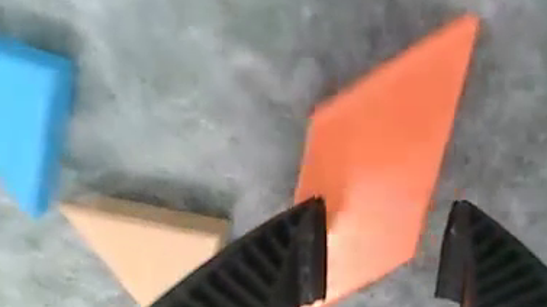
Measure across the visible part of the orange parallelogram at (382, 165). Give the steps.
Physical span ≈ 2.6 cm
Opposite edges: (304, 145), (436, 180)
Span in the image = √((436 - 304)² + (180 - 145)²) = 137 px
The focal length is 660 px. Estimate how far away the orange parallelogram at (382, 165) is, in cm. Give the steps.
Distance = focal length · physical span / span in the image = 660 · 2.6 / 137 = 12.5 cm
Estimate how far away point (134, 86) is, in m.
0.14
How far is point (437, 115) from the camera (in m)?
0.12
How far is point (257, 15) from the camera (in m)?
0.13
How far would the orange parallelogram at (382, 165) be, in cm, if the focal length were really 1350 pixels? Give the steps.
Distance = focal length · physical span / span in the image = 1350 · 2.6 / 137 = 25.6 cm
